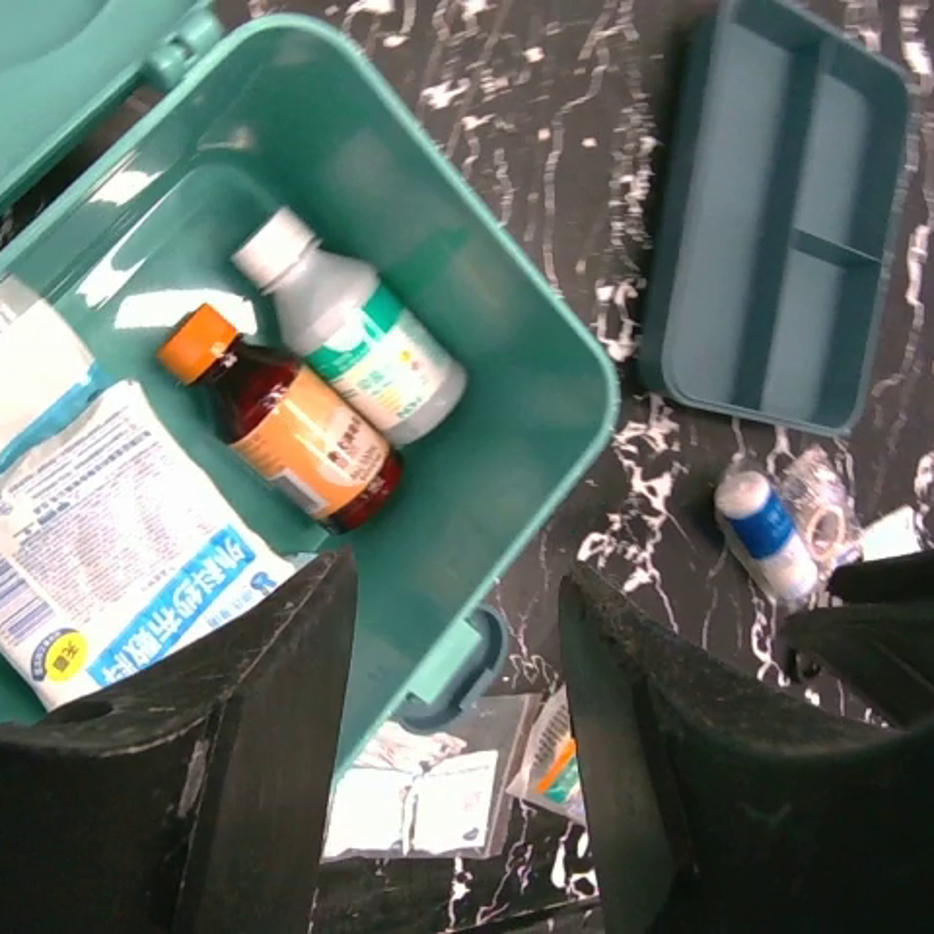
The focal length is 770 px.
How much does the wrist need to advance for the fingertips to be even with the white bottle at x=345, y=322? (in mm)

About 145 millimetres.

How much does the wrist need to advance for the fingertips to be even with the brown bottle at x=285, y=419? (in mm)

About 113 millimetres.

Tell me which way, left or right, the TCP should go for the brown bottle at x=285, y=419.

Left.

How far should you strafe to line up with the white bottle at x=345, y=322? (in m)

0.043 metres left.

